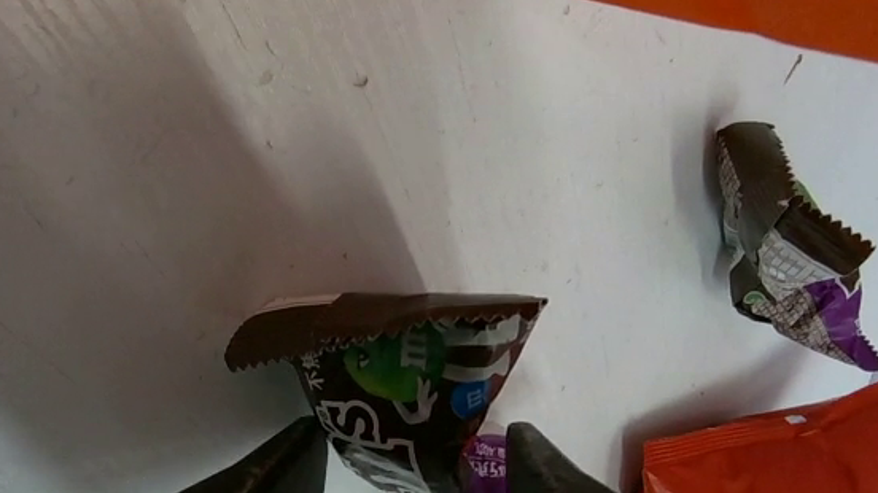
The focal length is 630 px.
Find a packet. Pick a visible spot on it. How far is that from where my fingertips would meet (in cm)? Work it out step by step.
Where the fingertips would meet: at (406, 410), depth ≈ 14.9 cm
Packet: at (403, 372), depth ≈ 11.3 cm
Ahead = object depth - fingertip depth = 11.3 - 14.9 = -3.6 cm
Right of the fingertips ≈ 0.1 cm
Down from the fingertips ≈ -1.1 cm
Straight-line distance = sqrt(ahead^2 + right^2 + down^2) = sqrt((-3.6)^2 + 0.1^2 + (-1.1)^2) = 3.8 cm
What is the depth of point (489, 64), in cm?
13.3
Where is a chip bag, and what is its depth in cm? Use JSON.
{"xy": [824, 465], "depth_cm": 28.9}
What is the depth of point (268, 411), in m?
0.146
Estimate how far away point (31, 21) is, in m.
0.084
